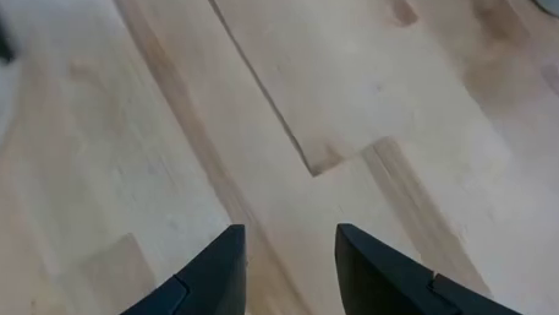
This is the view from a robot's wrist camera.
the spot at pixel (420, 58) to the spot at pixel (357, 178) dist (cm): 7
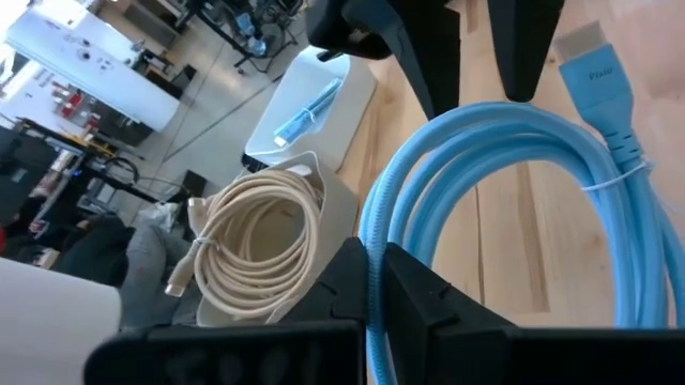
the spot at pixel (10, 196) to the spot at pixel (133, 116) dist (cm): 276
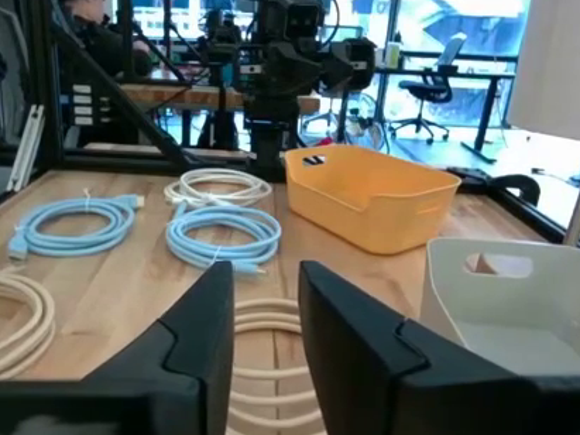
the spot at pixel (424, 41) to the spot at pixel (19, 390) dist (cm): 511
